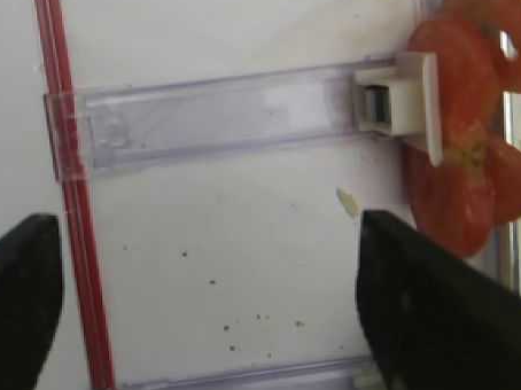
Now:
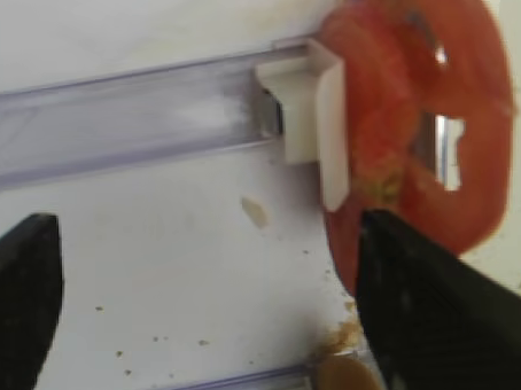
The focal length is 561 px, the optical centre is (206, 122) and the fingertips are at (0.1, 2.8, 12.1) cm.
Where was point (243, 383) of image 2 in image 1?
[334, 366]
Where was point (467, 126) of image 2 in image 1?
out of view
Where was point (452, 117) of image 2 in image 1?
out of view
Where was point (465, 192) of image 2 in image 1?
out of view
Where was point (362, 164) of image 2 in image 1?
[453, 135]
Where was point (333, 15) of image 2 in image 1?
[421, 26]
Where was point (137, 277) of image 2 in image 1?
[246, 254]
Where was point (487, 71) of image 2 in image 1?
out of view
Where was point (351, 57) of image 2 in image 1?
[442, 50]
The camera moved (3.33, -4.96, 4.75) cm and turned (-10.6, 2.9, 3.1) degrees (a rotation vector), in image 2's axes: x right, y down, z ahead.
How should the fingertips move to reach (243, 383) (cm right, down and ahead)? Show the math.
Match in image 1: (334, 366)
Lens distortion: small
Corrected for the turn = (334, 366) rotated by (10.6, -2.9, -3.1) degrees = (307, 243)
Shift in y = 243 - 383 = -140 px
Pixels from centre = 243 - 122 = 121 px
Depth = (focal length * move down - pixels from centre * move ahead) / shift = (561 * (-4.96) - 121 * 4.75) / (-140) = (-2782.56 - 574.75) / (-140) = -3357.31 / (-140) = 24.0 cm
Right of the camera = (x - centre x) * depth / focal length = (243 - 206) * 24.0 / 561 = 1.6 cm
Down from the camera = (y - centre y) * depth / focal length = (383 - 122) * 24.0 / 561 = 11.2 cm
From the fingertips = (right, down, depth) - fingertips = (1.6, 11.2, 24.0) - (0.1, 2.8, 12.1) = (1.5, 8.4, 11.9) cm
Between the fingers? no
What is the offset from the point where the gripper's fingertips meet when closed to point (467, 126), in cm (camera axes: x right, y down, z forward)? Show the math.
Match in image 1: out of view, so can't triangulate
Estimated depth ≈ 13.9 cm
Right of the camera = (x - centre x) * depth / focal length = (467 - 206) * 13.9 / 561 = 6.5 cm
Down from the camera = (y - centre y) * depth / focal length = (126 - 122) * 13.9 / 561 = 0.1 cm
From the fingertips = (right, down, depth) - fingertips = (6.5, 0.1, 13.9) - (0.1, 2.8, 12.1) = (6.4, -2.7, 1.8) cm
Between the fingers? no
